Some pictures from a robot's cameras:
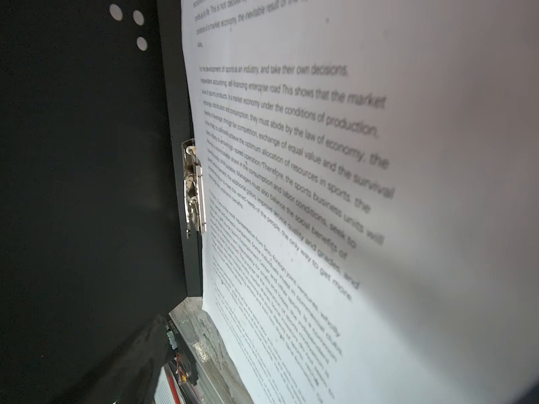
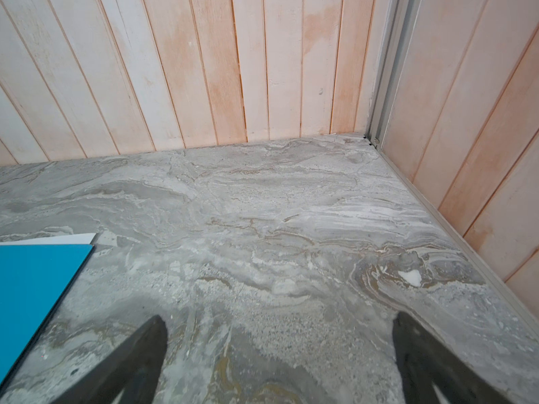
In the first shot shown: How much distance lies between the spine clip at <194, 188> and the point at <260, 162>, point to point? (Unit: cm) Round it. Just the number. 11
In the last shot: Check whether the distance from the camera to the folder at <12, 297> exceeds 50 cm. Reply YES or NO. NO
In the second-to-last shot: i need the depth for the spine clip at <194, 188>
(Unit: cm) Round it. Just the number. 21
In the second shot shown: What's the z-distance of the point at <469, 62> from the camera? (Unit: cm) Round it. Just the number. 29
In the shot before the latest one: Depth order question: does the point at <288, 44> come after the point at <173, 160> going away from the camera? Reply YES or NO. NO
